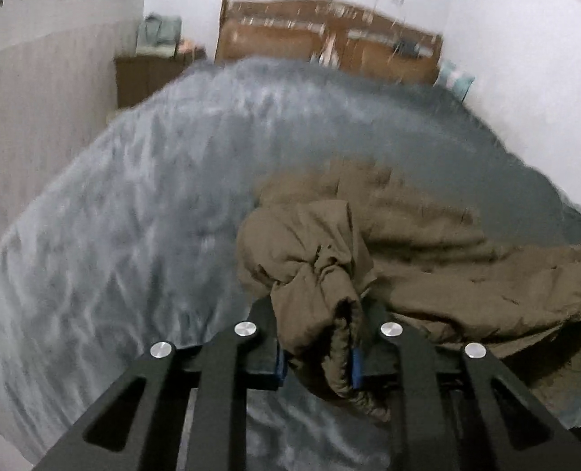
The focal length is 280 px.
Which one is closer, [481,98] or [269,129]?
[269,129]

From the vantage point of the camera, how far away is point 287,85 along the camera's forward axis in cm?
126.6

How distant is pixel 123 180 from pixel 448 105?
188.3 cm

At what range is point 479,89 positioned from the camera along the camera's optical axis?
133.0cm

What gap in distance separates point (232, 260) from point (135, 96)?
6.091ft

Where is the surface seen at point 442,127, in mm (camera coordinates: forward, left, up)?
(1197, -776, 549)

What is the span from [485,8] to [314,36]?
4.229ft

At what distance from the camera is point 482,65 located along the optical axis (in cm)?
124.8

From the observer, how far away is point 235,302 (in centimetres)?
34.1

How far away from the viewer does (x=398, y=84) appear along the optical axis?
1704 mm

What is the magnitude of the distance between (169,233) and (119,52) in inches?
78.27

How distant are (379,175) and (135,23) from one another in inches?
88.60

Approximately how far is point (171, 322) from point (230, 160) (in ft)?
1.345

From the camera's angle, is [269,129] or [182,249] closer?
[182,249]

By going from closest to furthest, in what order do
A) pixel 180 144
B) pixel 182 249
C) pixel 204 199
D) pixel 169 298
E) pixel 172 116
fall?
1. pixel 169 298
2. pixel 182 249
3. pixel 204 199
4. pixel 180 144
5. pixel 172 116

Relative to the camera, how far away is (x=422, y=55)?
1695mm

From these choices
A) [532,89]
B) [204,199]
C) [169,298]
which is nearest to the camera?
[169,298]

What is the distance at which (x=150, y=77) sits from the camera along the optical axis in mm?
1496

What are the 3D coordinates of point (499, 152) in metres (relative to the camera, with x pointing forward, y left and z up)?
(1.090, -1.068, 0.410)

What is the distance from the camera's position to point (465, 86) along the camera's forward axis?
4.695 feet

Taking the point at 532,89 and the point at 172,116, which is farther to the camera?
the point at 532,89

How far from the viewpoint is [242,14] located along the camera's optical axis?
156.7cm

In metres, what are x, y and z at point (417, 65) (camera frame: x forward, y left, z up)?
(1.685, -0.958, 1.302)
